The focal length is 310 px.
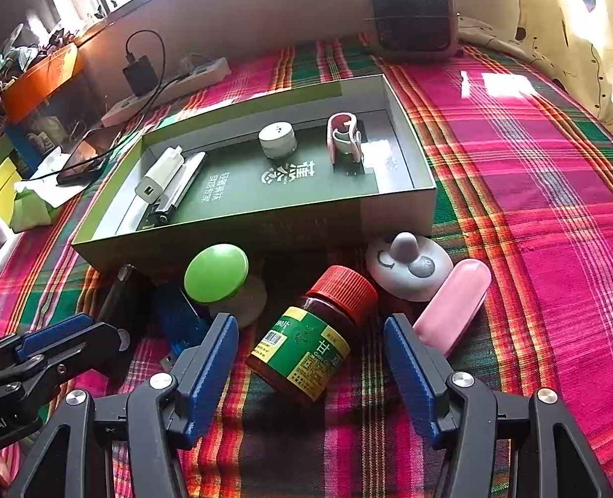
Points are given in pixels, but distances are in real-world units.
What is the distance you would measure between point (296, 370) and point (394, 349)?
0.036 meters

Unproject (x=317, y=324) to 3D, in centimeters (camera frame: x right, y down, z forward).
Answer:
(0.4, 2.9, 11.3)

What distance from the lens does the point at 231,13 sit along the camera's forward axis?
43.1 cm

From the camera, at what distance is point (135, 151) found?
0.257 meters

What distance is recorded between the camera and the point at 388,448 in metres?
0.101

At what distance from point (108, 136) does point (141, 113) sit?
0.267 feet

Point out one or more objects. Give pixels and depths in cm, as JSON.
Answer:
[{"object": "white knob", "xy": [407, 257], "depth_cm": 12.7}, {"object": "dark fan heater", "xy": [410, 13], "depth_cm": 27.0}, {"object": "red-capped brown bottle", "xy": [315, 340], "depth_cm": 11.1}, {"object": "white disc", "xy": [278, 140], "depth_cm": 21.9}, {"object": "shallow green box", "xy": [405, 213], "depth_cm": 14.4}, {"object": "pink-and-white clip", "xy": [344, 138], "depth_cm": 21.0}]

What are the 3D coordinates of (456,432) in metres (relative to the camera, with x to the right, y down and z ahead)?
(0.036, 0.045, 0.058)

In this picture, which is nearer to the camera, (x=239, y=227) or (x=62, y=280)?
(x=239, y=227)

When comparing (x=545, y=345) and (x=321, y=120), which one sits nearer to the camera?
(x=545, y=345)

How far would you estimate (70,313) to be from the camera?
18.8 cm

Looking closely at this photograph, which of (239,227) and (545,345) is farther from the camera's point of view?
(239,227)

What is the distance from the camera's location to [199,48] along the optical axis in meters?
0.484

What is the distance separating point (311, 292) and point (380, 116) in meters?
0.182

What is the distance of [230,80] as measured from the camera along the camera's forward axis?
415mm

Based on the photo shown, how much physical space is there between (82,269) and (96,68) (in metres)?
0.598

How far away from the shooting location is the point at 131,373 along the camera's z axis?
0.146m

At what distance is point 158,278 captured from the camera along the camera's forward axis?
185 millimetres
